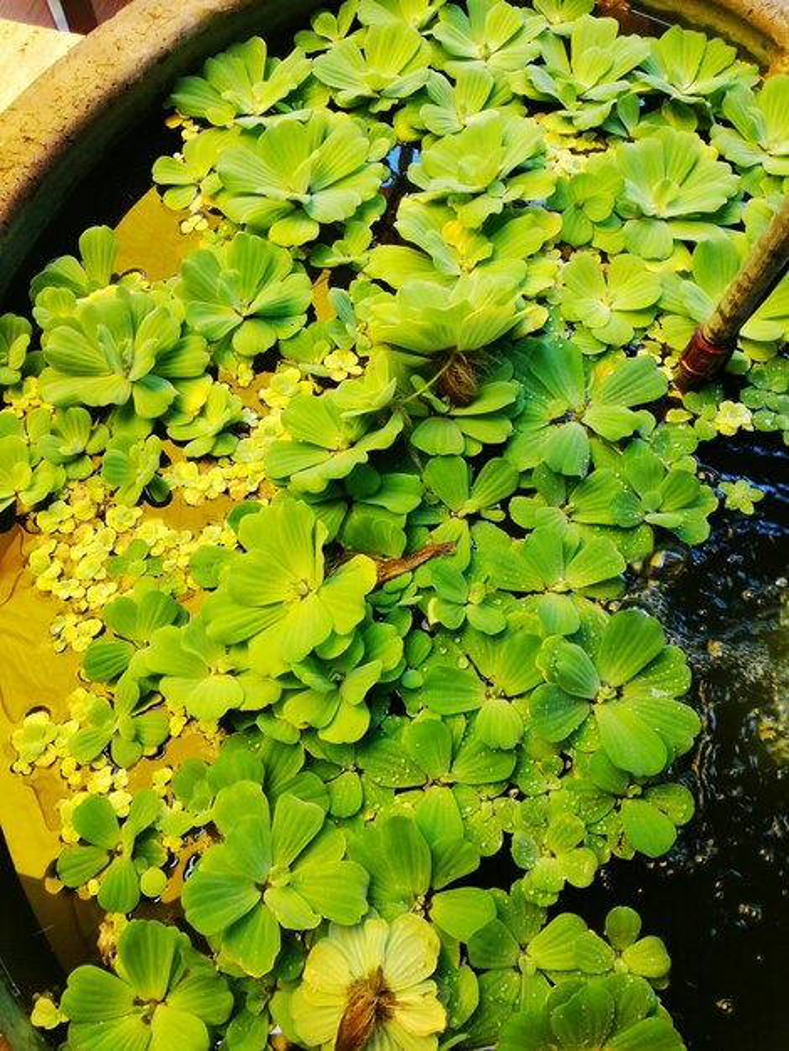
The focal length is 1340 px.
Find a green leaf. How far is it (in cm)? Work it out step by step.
Pixel: (628, 645)
Edge pixels: (605, 680), (648, 615)
Span in the image = √((648 − 605)² + (680 − 615)²) = 78 px
Real span ≈ 4.9 cm
Depth = focal length × real span ÷ span in the image = 1340 × 4.9 ÷ 78 = 84.2 cm
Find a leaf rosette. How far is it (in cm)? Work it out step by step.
Pixel: (271, 877)
Edge pixels: (210, 941), (324, 815)
Span in the image = √((324 − 210)² + (941 − 815)²) = 170 px
Real span ≈ 9.8 cm
Depth = focal length × real span ÷ span in the image = 1340 × 9.8 ÷ 170 = 77.2 cm
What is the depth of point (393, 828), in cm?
78.2
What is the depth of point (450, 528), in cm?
89.2
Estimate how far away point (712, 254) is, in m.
0.97
